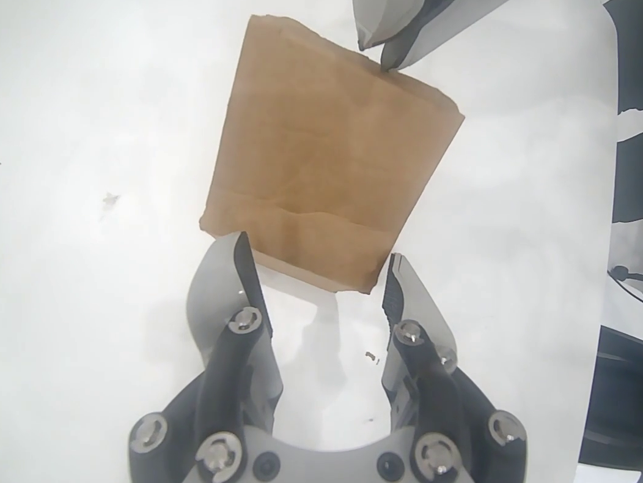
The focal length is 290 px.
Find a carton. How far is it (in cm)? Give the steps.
Pixel: (325, 168)
Endpoints: (226, 116), (413, 207)
Size in pixels = √((413 − 226)² + (207 − 116)²) = 208 px
Real size ≈ 8.2 cm
Distance = focal length × real size / size in pixels = 290 × 8.2 / 208 = 11.4 cm
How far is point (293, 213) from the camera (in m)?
0.121
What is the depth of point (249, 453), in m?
0.060
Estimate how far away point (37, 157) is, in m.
0.184
